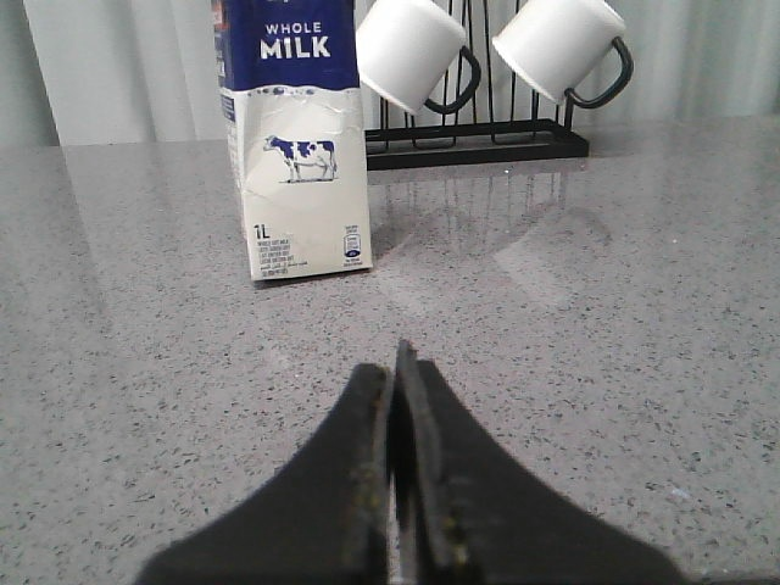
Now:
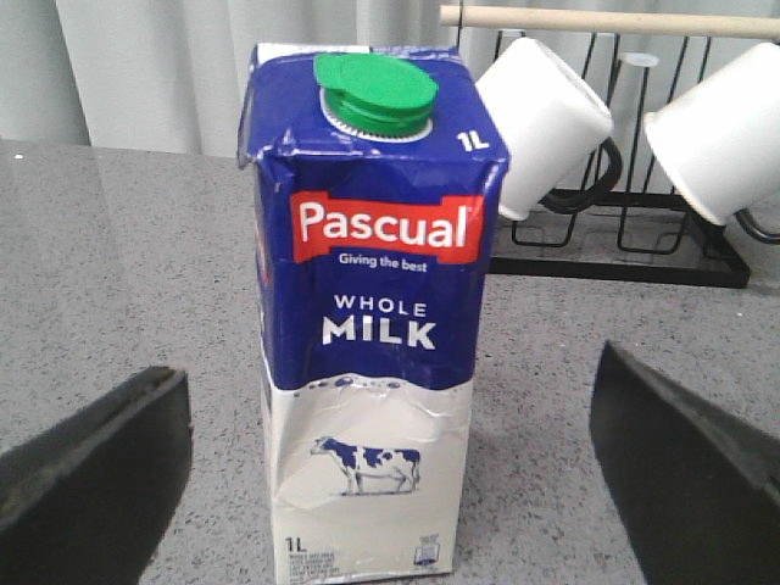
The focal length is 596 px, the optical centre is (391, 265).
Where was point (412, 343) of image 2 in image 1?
[316, 54]
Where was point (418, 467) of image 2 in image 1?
[334, 156]
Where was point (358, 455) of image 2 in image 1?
[294, 148]
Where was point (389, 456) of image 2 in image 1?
[314, 147]
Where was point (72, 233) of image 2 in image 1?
[57, 183]
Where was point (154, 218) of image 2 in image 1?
[124, 171]
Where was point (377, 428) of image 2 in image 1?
[303, 127]
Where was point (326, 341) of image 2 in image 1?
[263, 57]
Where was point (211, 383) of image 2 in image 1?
[188, 228]
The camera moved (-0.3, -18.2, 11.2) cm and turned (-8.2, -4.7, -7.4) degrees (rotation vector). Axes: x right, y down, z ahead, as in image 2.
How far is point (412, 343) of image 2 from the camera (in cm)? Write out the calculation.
In image 1: (316, 54)
Lens distortion: small
Corrected for the turn = (316, 54) rotated by (8.2, 4.7, 7.4) degrees = (397, -52)
Shift in y = -52 - 343 = -395 px
Pixels from centre = -52 - 265 = -317 px
Depth = (focal length × move down - pixels from centre × move ahead) / shift = (596 × (-18.2) - (-317) × 11.2) / (-395) = (-10847.2 - (-3550.4)) / (-395) = -7296.8 / (-395) = 18.5 cm
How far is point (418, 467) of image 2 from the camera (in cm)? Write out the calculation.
In image 1: (334, 156)
Lens distortion: small
Corrected for the turn = (334, 156) rotated by (8.2, 4.7, 7.4) degrees = (402, 62)
Shift in y = 62 - 467 = -405 px
Pixels from centre = 62 - 265 = -203 px
Depth = (focal length × move down - pixels from centre × move ahead) / shift = (596 × (-18.2) - (-203) × 11.2) / (-405) = (-10847.2 - (-2273.6)) / (-405) = -8573.6 / (-405) = 21.2 cm
